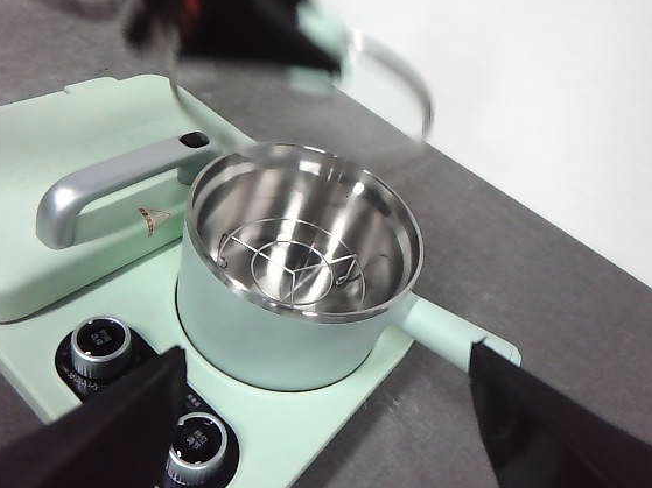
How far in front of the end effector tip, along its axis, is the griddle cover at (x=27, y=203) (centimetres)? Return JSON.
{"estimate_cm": 23.1}
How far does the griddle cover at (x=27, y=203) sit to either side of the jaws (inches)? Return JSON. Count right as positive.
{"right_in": -7.8}
